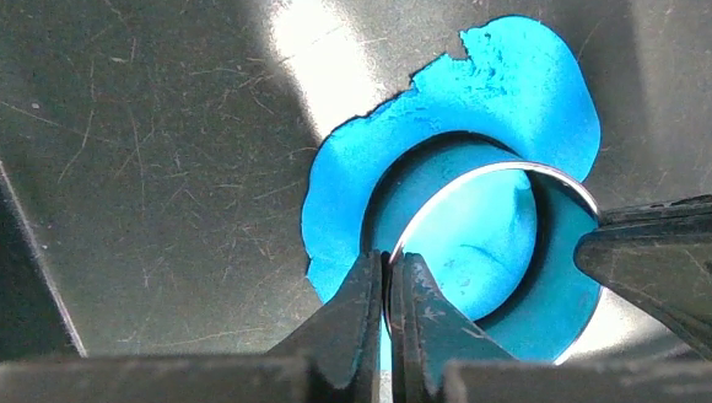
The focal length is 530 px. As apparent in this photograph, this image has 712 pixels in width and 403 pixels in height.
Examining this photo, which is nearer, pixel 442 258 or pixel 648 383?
pixel 648 383

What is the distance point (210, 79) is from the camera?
0.134 meters

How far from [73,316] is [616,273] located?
0.146 m

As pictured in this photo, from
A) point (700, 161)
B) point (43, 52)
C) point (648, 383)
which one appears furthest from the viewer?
point (700, 161)

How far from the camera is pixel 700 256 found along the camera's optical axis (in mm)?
117

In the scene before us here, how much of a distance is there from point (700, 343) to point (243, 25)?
0.140 m

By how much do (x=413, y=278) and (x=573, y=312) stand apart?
0.208 feet

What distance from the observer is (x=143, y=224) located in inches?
5.63

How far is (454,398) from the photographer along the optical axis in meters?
0.033

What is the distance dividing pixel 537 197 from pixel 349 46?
72 millimetres

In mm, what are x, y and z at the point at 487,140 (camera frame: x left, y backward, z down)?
(-39, -154, -18)

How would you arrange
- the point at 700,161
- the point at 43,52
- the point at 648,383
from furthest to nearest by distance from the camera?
the point at 700,161 → the point at 43,52 → the point at 648,383

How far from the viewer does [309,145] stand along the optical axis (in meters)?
0.144

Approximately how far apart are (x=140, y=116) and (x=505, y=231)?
0.345ft

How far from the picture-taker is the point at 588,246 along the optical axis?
139 mm

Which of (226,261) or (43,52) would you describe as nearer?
(43,52)

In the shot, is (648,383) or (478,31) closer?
(648,383)

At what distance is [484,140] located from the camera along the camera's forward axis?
0.154 metres

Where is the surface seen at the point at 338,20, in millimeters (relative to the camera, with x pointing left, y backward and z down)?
(5, -134, -46)

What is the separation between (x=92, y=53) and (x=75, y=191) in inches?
1.35

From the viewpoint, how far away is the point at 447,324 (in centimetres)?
9.0

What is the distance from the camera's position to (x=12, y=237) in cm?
13.7

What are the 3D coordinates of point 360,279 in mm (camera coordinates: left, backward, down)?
(-1, -116, 17)
